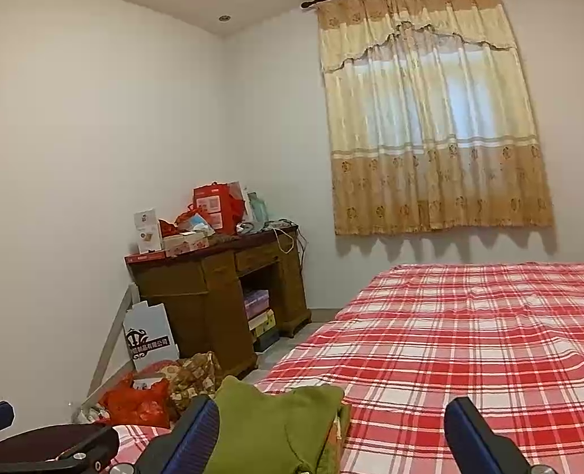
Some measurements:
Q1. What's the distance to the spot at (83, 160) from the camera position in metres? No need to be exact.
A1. 1.7

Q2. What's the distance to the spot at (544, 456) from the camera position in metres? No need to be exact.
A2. 0.3

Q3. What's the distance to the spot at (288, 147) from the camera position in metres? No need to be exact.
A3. 2.7

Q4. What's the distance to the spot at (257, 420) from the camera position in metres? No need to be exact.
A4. 0.4

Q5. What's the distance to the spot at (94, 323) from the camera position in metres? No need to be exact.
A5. 1.7

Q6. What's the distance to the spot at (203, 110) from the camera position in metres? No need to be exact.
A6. 2.7

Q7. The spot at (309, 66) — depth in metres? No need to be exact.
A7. 2.6

